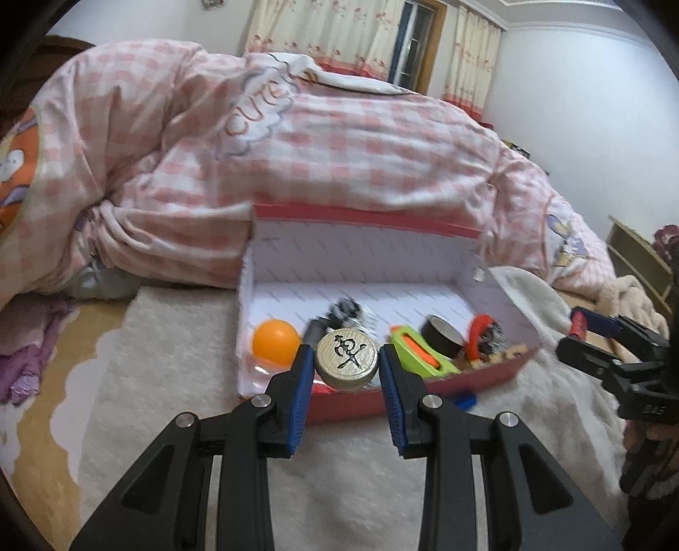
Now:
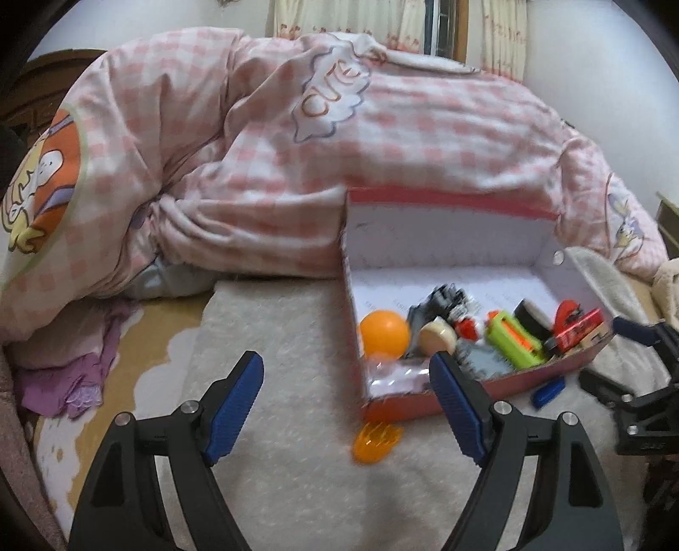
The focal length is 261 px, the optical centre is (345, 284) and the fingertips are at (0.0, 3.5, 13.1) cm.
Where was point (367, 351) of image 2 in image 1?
[249, 356]
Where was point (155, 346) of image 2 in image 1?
[86, 342]
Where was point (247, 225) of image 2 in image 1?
[166, 235]
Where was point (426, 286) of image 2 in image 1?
[331, 300]
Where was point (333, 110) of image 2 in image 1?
[252, 129]
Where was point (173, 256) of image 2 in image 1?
[107, 260]
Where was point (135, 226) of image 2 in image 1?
[78, 229]
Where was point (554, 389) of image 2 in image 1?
[465, 404]
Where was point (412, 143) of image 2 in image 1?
[321, 162]
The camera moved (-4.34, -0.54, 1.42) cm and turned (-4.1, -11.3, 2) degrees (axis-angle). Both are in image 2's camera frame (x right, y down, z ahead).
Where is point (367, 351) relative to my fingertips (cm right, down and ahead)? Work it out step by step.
Same point in image 1: (249, 356)
Lens distortion: too large to triangulate
Depth by eye: about 17.2 cm
Right of the camera: about 1.5 cm
Down from the camera: about 4.6 cm
Offset = (right, down, depth) - fingertips = (1.5, 4.6, 17.2) - (0.0, 3.5, 13.1) = (1.5, 1.1, 4.1) cm
Between the fingers? no
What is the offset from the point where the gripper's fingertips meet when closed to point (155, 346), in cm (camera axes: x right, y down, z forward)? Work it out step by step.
Same point in image 1: (86, 342)
Lens distortion: too large to triangulate
Depth by eye: about 21.0 cm
Right of the camera: about -19.5 cm
Down from the camera: about 6.4 cm
Offset = (right, down, depth) - fingertips = (-19.5, 6.4, 21.0) - (0.0, 3.5, 13.1) = (-19.5, 2.9, 7.9) cm
Between the fingers? no
